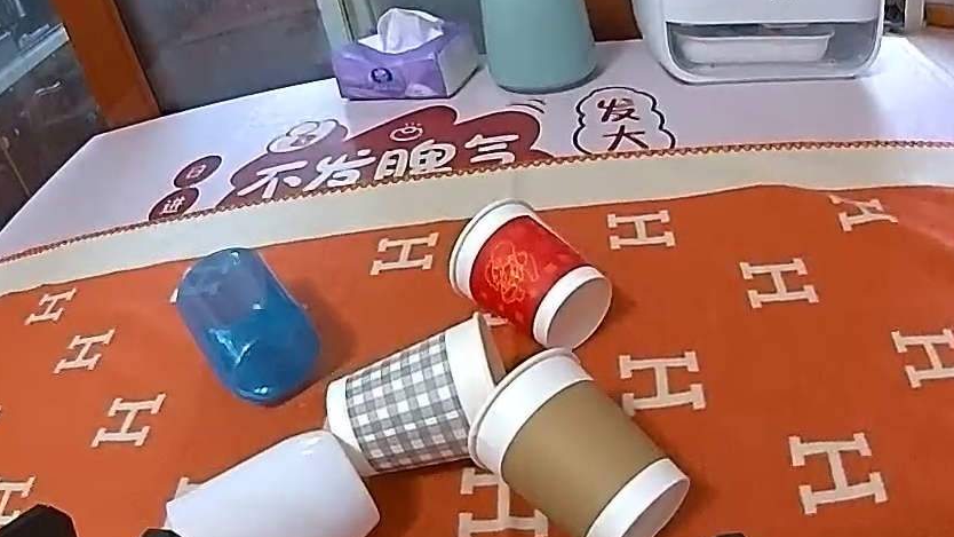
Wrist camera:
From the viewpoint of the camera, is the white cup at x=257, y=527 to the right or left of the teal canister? Left
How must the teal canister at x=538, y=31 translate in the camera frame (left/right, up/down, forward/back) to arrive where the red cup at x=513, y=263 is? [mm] 53 millimeters to the left, then 273 millimeters down, then 243 millimeters back
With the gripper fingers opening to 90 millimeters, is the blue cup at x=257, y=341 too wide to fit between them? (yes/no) No
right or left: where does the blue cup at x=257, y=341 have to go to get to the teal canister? Right
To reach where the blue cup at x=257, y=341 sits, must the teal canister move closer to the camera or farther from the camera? Closer
